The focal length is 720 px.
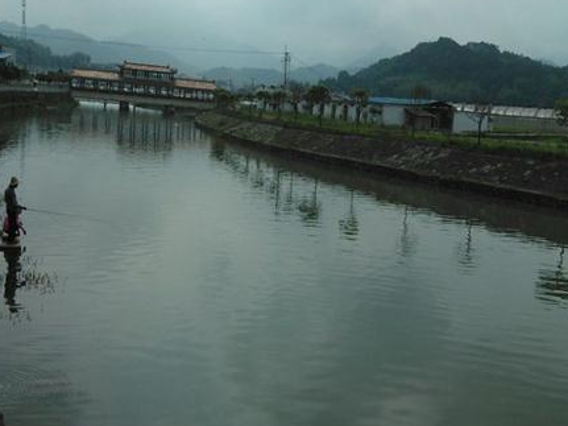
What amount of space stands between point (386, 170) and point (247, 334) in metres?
27.8

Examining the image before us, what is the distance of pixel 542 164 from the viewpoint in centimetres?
3285

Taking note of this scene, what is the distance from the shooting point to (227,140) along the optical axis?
64.8 meters

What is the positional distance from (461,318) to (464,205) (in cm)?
1670

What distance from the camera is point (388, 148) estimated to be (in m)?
42.5

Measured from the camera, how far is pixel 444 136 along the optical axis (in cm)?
4519

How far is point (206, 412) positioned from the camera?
29.5 feet

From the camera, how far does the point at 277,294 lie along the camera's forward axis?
1440 cm

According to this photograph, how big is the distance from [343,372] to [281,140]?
44557mm

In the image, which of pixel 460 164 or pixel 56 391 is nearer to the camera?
pixel 56 391

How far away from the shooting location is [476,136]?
158ft

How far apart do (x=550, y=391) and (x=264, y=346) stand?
4.23 meters

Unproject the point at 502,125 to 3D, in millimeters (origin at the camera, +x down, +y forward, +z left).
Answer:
(-8306, 69676, -20818)

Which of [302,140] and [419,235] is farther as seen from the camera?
[302,140]

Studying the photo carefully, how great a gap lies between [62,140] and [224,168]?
15217mm

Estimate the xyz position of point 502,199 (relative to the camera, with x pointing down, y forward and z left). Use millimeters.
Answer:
(-575, 31443, -9364)

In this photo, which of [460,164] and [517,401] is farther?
[460,164]

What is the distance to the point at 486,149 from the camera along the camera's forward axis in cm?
3598

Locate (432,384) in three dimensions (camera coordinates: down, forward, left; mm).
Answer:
(2438, 10491, -2117)

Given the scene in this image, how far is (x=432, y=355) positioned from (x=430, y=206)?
17.8m

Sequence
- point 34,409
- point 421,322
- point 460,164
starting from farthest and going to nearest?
point 460,164 > point 421,322 > point 34,409

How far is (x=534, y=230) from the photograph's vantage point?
2474 cm

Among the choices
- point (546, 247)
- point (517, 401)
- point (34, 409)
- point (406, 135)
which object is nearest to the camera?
point (34, 409)
